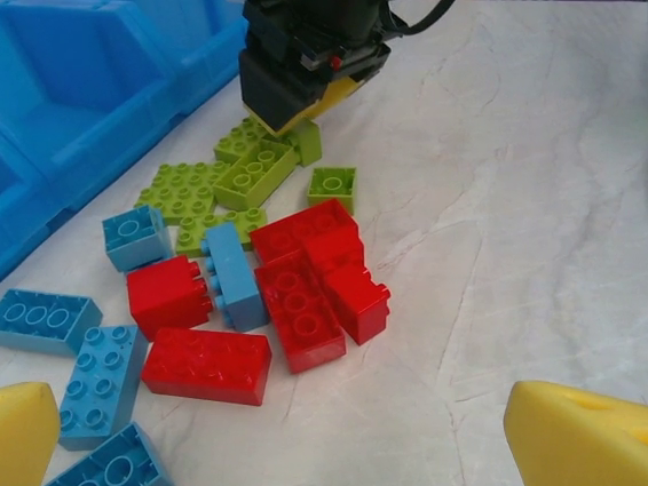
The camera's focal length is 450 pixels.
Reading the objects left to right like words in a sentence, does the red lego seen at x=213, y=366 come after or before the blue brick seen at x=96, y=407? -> After
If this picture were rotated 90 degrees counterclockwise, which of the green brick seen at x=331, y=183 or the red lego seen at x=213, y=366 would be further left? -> The green brick
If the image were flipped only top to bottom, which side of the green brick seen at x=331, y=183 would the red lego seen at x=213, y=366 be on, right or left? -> Left
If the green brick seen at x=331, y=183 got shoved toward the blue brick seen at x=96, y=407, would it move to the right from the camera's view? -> No
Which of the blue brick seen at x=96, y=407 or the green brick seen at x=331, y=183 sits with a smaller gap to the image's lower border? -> The blue brick
